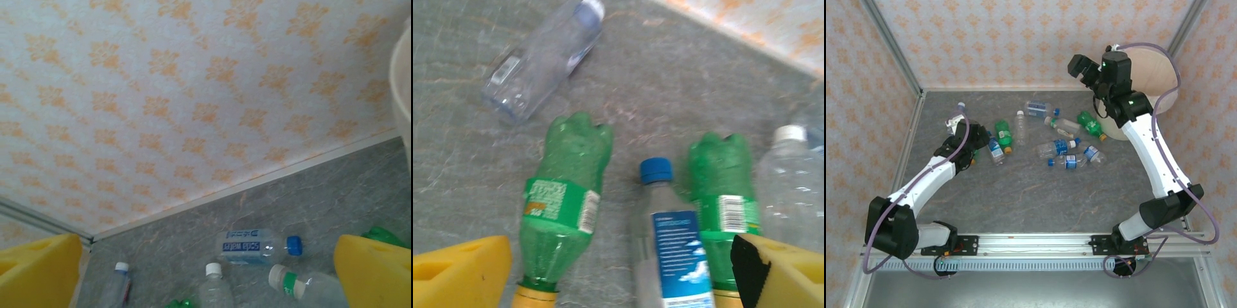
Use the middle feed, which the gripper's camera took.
is the green plastic bottle at [564, 205] more right than the gripper fingers
Write 1 for yes and 0 for no.
Answer:
0
Distance the end effector must still advance to draw even with the green plastic bottle at [564, 205] (cm)?
Answer:
7.9 cm
